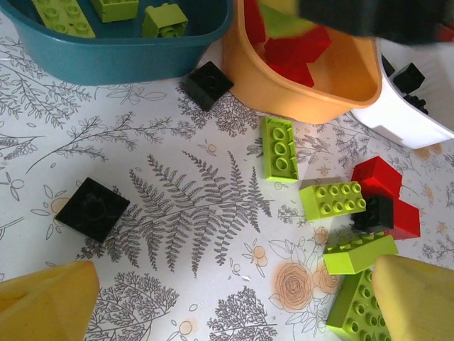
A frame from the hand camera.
check: width of the square black brick seen at (95, 209) < 5 cm? (Y/N)
=> Y
